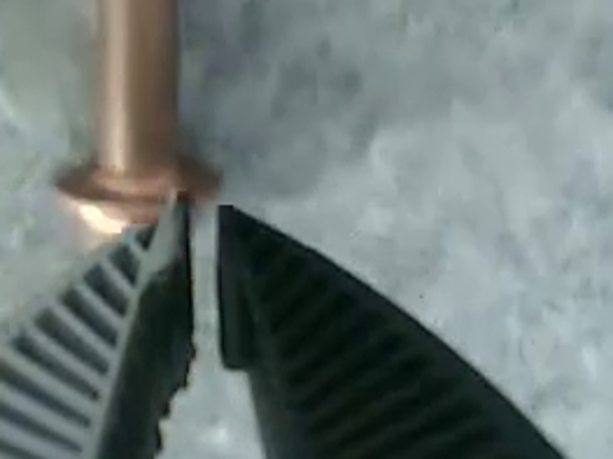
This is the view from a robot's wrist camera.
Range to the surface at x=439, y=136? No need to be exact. Depth: 0.14 metres.
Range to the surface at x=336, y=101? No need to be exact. The camera is 0.14 metres from the surface at x=336, y=101.
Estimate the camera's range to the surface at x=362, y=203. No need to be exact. That's 0.14 metres.
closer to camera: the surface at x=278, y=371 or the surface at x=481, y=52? Pretty sure it's the surface at x=278, y=371.
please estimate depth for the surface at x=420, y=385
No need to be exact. Its depth is about 0.10 metres.
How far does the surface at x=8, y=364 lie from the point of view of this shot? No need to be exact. The depth is 0.10 metres.
